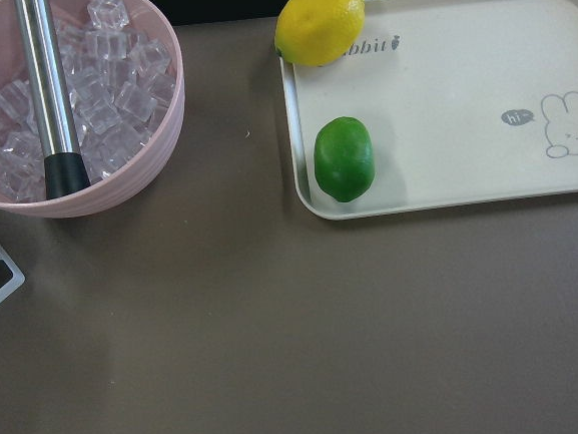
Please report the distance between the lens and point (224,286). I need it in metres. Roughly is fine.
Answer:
Roughly 0.37 m.
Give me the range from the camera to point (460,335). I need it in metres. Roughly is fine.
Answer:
Roughly 0.35 m.
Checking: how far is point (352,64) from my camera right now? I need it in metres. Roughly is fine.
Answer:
Roughly 0.44 m.
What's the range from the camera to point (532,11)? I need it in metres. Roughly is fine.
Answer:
Roughly 0.45 m.
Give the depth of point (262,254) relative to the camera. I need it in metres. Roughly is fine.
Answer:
Roughly 0.38 m.
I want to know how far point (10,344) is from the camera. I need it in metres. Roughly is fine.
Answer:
Roughly 0.37 m.
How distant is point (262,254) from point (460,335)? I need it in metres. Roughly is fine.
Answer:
Roughly 0.17 m.
